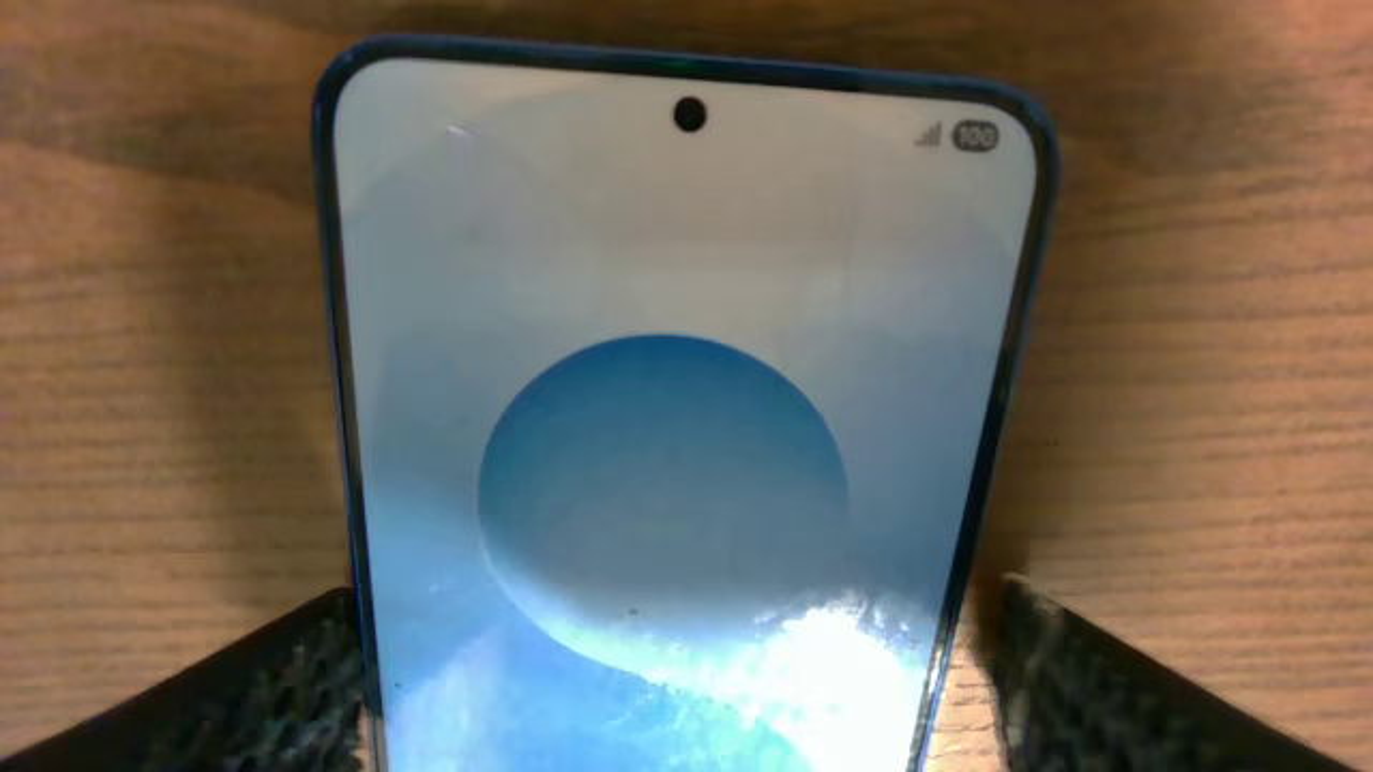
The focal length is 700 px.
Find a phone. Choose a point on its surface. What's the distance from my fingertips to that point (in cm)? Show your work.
Where the fingertips would meet: at (685, 633), depth ≈ 9.5 cm
Phone: at (683, 256), depth ≈ 7.2 cm
Ahead = object depth − fingertip depth = 7.2 − 9.5 = -2.3 cm
Right of the fingertips ≈ 0.0 cm
Down from the fingertips ≈ -4.7 cm
Straight-line distance = √(ahead² + right² + down²) = √((-2.3)² + 0.0² + (-4.7)²) = 5.2 cm
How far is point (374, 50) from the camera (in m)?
0.07
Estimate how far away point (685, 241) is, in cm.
7.1
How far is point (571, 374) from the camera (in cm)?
7.5
